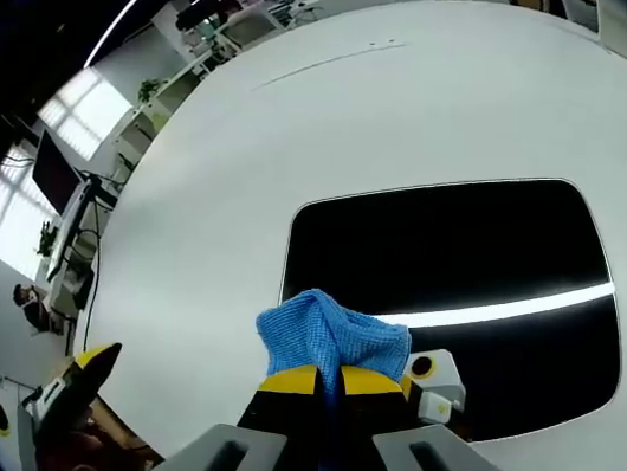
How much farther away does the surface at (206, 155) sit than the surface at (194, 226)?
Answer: Roughly 3.4 in.
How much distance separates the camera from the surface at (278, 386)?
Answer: Roughly 3.2 in.
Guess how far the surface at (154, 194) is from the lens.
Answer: Roughly 15.2 in.
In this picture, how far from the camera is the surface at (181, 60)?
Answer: Roughly 120.7 in.
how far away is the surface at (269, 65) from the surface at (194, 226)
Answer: Roughly 18.6 in.
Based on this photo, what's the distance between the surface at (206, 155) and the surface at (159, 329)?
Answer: Roughly 10.4 in.
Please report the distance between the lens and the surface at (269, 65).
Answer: Roughly 19.7 in.
